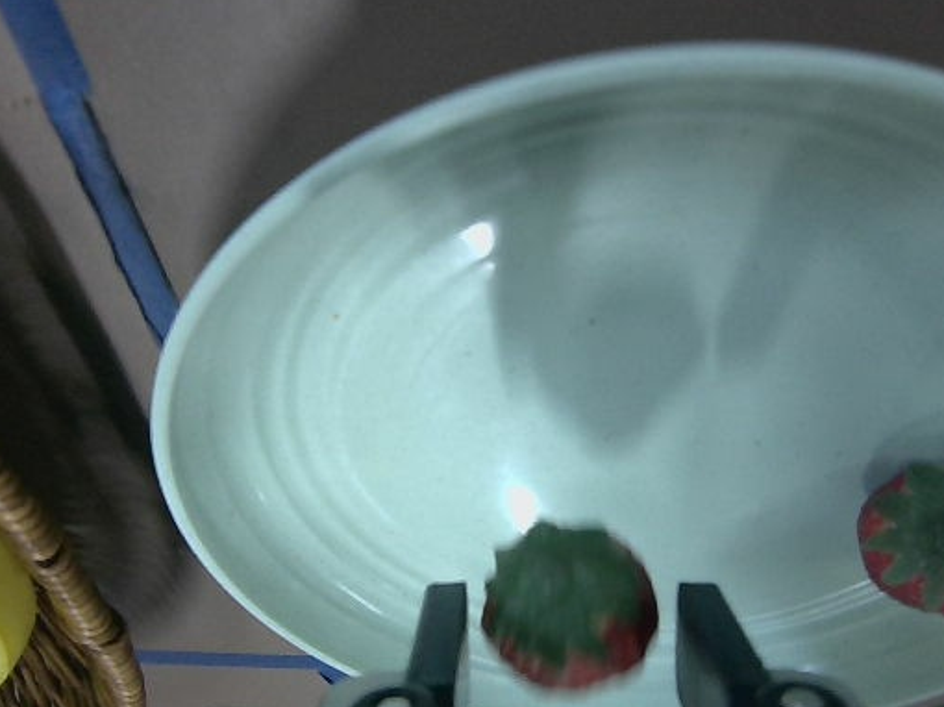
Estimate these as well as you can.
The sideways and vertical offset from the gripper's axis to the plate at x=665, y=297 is 0.015 meters to the right and 0.060 meters up.
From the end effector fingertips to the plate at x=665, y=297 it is 0.062 meters.
